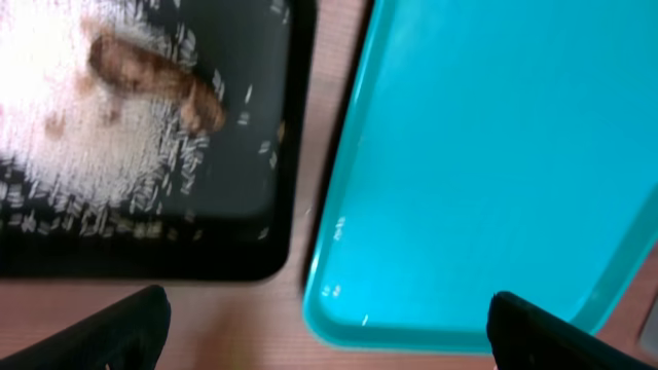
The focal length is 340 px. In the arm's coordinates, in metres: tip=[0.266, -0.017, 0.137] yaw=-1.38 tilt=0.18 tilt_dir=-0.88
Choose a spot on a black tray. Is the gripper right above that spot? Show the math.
Black tray: at (241, 200)
Going straight down, the gripper lands at: (299, 177)
Error right in the image: about -0.039 m
Error up in the image: about -0.028 m
Image right, in the arm's axes = (cos(yaw), sin(yaw)) = (cos(-1.38), sin(-1.38)) = (0.190, -0.982)
Image up, in the arm's axes = (-sin(yaw), cos(yaw)) = (0.982, 0.190)
Move = error right * image right + error up * image up = -0.039 * (0.190, -0.982) + (-0.028) * (0.982, 0.190) = (-0.035, 0.033) m
New position = tip + move = (0.266, -0.017) + (-0.035, 0.033) = (0.231, 0.016) m
Distance to move = sqrt((-0.035)^2 + 0.033^2) = 0.048 m
Lined up (within 0.02 m)? 0.048 >= 0.02, so no
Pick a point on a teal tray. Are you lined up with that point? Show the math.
Teal tray: at (491, 196)
Going straight down, the gripper lands at: (299, 177)
Error right in the image: about 0.155 m
Error up in the image: about -0.036 m
Image right, in the arm's axes = (cos(yaw), sin(yaw)) = (cos(-1.38), sin(-1.38)) = (0.190, -0.982)
Image up, in the arm's axes = (-sin(yaw), cos(yaw)) = (0.982, 0.190)
Move = error right * image right + error up * image up = 0.155 * (0.190, -0.982) + (-0.036) * (0.982, 0.190) = (-0.006, -0.159) m
New position = tip + move = (0.266, -0.017) + (-0.006, -0.159) = (0.260, -0.176) m
Distance to move = sqrt((-0.006)^2 + (-0.159)^2) = 0.159 m
Lined up (within 0.02 m)? 0.159 >= 0.02, so no
